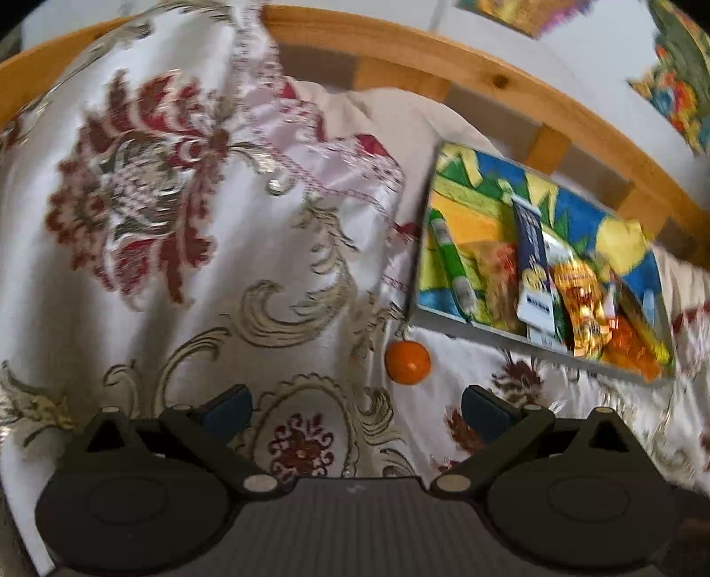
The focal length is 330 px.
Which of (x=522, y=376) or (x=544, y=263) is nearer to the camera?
(x=522, y=376)

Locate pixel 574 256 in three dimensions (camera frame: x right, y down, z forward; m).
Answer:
(0.275, -0.066, 0.348)

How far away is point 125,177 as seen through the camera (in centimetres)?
14.5

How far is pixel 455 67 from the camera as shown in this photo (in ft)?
1.026

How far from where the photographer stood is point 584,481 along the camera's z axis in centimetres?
4.8

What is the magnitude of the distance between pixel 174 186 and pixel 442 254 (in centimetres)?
22.5

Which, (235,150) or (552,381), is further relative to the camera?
(552,381)

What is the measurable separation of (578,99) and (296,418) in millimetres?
556

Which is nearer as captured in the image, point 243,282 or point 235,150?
point 243,282

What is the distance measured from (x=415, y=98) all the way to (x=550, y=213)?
0.751 feet

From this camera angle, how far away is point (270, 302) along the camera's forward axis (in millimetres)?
190

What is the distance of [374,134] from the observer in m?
0.305

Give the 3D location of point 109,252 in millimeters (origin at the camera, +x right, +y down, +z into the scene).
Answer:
(-130, -30, 135)

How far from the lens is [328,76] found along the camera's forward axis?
0.358 metres

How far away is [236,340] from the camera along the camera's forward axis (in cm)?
17.6

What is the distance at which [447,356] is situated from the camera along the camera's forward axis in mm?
262

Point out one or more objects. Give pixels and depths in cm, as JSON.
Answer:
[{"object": "small orange fruit", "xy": [408, 362], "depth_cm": 23.4}, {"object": "white bedspread", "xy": [177, 266], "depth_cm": 17.5}, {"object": "colourful grey-rimmed tray", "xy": [448, 326], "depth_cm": 26.6}]

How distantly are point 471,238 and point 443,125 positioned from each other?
0.155 metres
